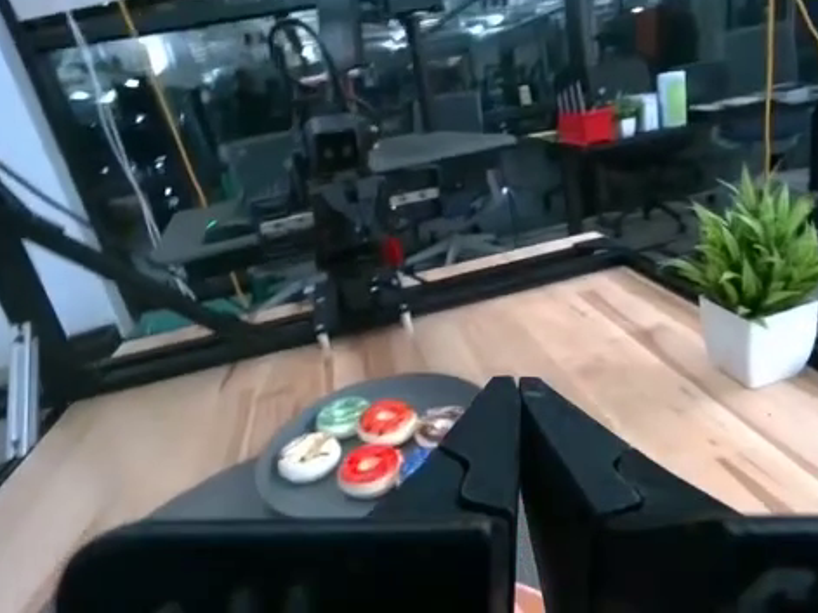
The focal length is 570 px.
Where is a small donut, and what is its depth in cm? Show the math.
Pixel: (310, 455)
Opposite edges: (280, 472), (338, 443)
Apparent size = √((338 − 280)² + (472 − 443)²) = 65 px
Physical size ≈ 4.8 cm
Depth = focal length × physical size ÷ apparent size = 570 × 4.8 ÷ 65 = 42.1 cm
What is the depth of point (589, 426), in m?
0.081
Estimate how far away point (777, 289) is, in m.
0.417
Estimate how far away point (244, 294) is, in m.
1.045
